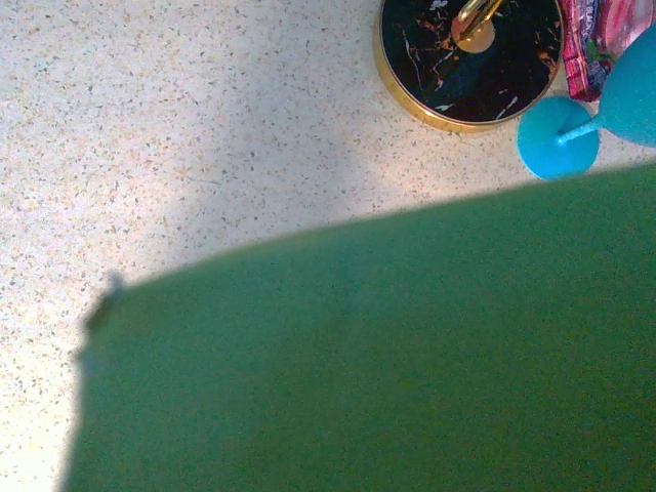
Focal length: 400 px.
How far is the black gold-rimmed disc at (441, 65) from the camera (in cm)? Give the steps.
Real span: about 14.8 cm
Edges: (377, 65), (558, 65)
Apparent span = 558 - 377 = 181 px
Depth = focal length * real span / apparent span = 400 * 14.8 / 181 = 32.7 cm
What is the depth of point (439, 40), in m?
0.316
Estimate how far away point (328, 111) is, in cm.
32.8
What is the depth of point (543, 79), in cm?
32.1
